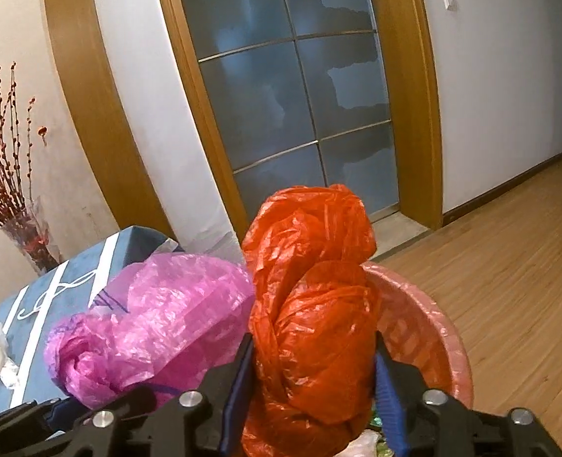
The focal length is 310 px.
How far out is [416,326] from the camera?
21.9 centimetres

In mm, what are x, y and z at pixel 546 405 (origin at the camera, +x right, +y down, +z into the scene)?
(827, 529, 547)

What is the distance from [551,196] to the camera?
1476 mm

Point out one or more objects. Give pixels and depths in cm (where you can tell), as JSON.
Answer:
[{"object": "glass door", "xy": [294, 108]}, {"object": "orange bag", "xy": [314, 330], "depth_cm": 9.4}]

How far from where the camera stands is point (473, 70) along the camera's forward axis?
3.932 ft

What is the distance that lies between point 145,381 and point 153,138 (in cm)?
87.7

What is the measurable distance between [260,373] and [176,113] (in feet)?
3.014

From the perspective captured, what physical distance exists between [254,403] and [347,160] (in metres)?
1.487

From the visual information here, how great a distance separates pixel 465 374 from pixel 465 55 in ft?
5.288

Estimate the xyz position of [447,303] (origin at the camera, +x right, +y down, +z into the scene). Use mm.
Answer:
(668, 291, 1062)

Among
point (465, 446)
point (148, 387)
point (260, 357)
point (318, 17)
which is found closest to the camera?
point (465, 446)

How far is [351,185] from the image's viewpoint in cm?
155.4

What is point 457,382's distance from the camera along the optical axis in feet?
0.481

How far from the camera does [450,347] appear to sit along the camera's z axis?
170 mm

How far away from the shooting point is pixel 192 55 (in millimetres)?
790

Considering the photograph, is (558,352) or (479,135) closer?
(558,352)

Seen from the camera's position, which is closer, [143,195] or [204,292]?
[204,292]

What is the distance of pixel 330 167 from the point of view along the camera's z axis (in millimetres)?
1470
